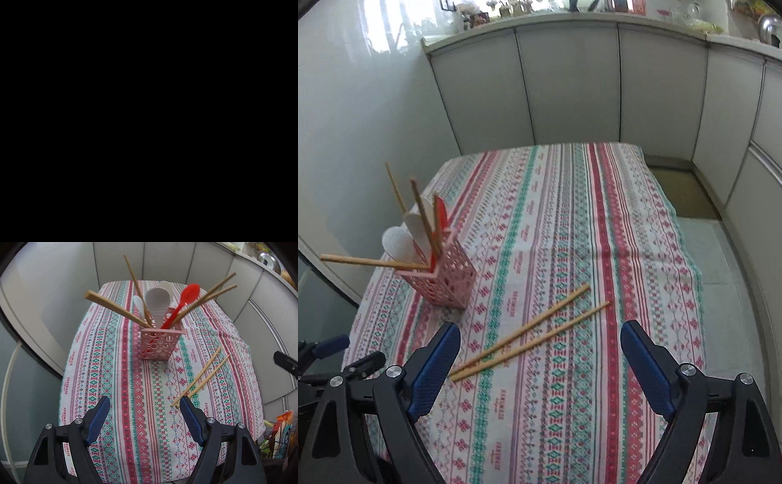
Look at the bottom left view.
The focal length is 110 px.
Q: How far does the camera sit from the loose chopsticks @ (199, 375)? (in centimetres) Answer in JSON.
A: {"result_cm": 25.0}
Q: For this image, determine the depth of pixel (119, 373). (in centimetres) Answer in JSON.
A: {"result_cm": 24.5}
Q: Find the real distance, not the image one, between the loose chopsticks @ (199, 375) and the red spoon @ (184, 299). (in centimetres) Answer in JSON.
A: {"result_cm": 17.2}
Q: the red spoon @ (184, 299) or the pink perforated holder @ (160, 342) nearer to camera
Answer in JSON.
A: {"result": "red spoon"}
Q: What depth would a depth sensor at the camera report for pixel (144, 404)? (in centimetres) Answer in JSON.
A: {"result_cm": 21.9}
